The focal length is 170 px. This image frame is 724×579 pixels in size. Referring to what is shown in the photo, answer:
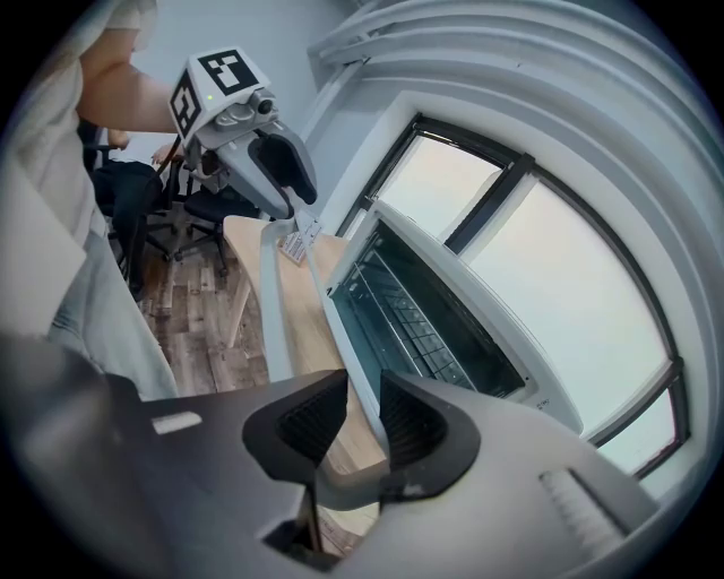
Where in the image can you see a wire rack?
(413,322)

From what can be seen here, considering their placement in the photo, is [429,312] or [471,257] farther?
[471,257]

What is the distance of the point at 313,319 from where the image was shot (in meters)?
0.364

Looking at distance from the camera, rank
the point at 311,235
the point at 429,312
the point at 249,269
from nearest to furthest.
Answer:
the point at 429,312 → the point at 249,269 → the point at 311,235

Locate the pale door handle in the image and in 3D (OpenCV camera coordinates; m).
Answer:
(269, 305), at (-0.080, 0.015, 0.132)

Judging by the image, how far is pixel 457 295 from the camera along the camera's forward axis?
18.1 centimetres

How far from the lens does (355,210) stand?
1.424m

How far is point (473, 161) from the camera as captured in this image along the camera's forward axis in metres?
0.866

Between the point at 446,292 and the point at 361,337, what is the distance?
234 millimetres

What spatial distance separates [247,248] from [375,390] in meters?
0.456

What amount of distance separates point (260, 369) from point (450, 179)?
1.693 meters

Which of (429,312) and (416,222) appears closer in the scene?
(429,312)

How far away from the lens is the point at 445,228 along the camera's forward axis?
1.056 metres

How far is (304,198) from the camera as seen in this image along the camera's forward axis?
18.7 cm

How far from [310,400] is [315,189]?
208 mm

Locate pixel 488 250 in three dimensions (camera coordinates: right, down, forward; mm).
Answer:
(762, -230, 903)

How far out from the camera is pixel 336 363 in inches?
12.44

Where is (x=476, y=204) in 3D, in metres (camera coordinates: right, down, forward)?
(0.687, -0.513, 0.869)

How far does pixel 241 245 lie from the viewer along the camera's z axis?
1.272ft
